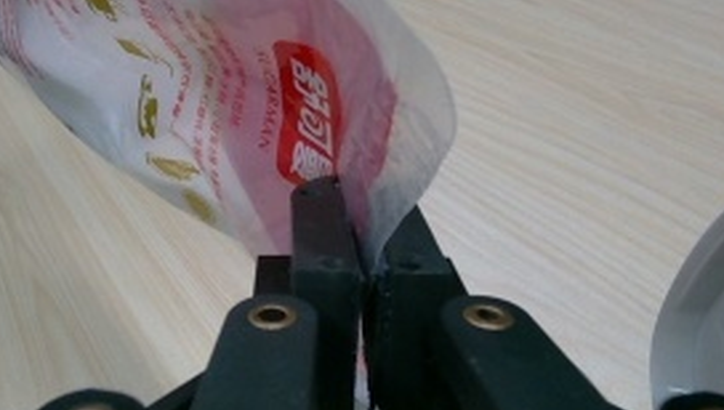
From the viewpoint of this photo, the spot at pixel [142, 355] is 29cm away.
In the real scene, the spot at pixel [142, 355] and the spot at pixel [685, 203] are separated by 30cm, point to point.
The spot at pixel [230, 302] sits 31cm from the camera.
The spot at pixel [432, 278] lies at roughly 8cm from the camera.
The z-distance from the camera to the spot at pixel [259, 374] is 6cm.
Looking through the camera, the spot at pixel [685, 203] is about 33cm away.
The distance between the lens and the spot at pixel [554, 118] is 38cm.
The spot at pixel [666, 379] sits 15cm from the camera.
